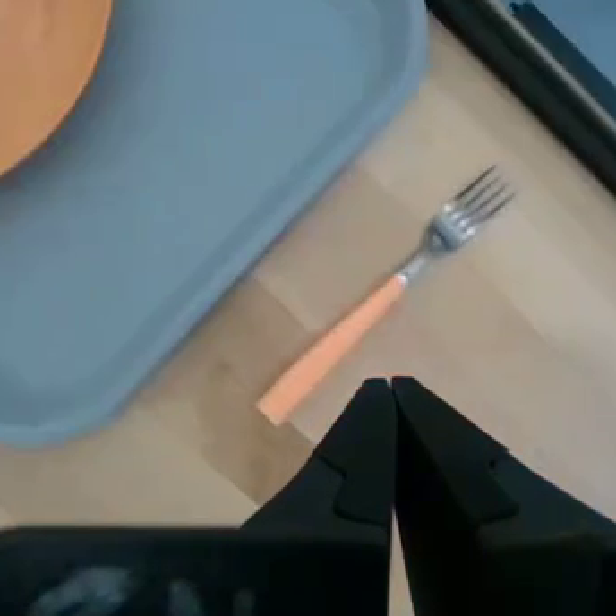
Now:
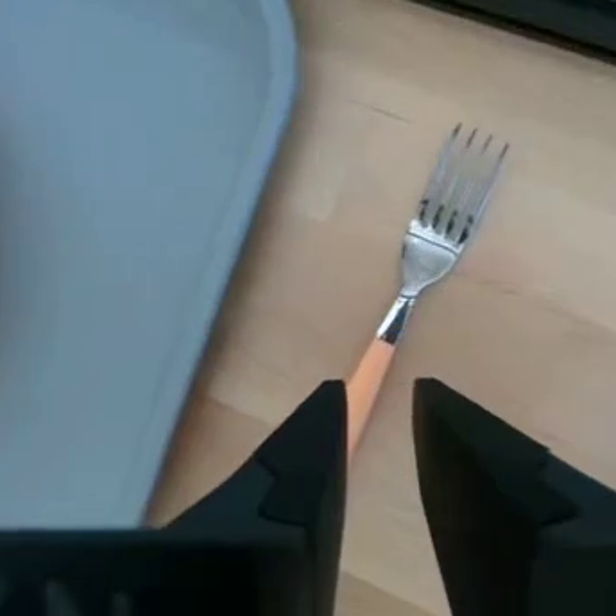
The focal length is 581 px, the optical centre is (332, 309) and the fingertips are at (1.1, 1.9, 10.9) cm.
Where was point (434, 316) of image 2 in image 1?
[435, 278]
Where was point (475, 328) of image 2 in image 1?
[457, 295]
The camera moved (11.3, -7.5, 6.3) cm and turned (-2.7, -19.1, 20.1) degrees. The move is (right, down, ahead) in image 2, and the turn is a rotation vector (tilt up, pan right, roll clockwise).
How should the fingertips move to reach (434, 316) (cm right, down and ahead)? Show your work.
Match in image 1: (435, 278)
Lens distortion: small
With the camera's turn undone = (435, 278) rotated by (2.7, 19.1, -20.1) degrees = (627, 171)
Parallax in x = 627 − 434 = 193 px
Pixels from centre = 627 − 332 = 295 px
Depth = (focal length × move right − pixels from centre × move ahead) / parallax = (581 × 11.3 − 295 × 6.3) / 193 = (6565.3 − 1858.5) / 193 = 4706.8 / 193 = 24.4 cm
Right of the camera = (x − centre x) × depth / focal length = (434 − 332) × 24.4 / 581 = 4.3 cm
Down from the camera = (y − centre y) × depth / focal length = (316 − 309) × 24.4 / 581 = 0.3 cm
From the fingertips = (right, down, depth) − fingertips = (4.3, 0.3, 24.4) − (1.1, 1.9, 10.9) = (3.2, -1.6, 13.5) cm
Between the fingers? no
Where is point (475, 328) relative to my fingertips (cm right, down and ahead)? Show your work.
Match in image 1: (457, 295)
Lens distortion: small
With the camera's turn undone = (457, 295) rotated by (2.7, 19.1, -20.1) degrees = (661, 179)
Parallax in x = 661 − 475 = 186 px
Pixels from centre = 661 − 332 = 329 px
Depth = (focal length × move right − pixels from centre × move ahead) / parallax = (581 × 11.3 − 329 × 6.3) / 186 = (6565.3 − 2072.7) / 186 = 4492.6 / 186 = 24.2 cm
Right of the camera = (x − centre x) × depth / focal length = (475 − 332) × 24.2 / 581 = 6.0 cm
Down from the camera = (y − centre y) × depth / focal length = (328 − 309) × 24.2 / 581 = 0.8 cm
From the fingertips = (right, down, depth) − fingertips = (6.0, 0.8, 24.2) − (1.1, 1.9, 10.9) = (4.9, -1.1, 13.3) cm
Between the fingers? no
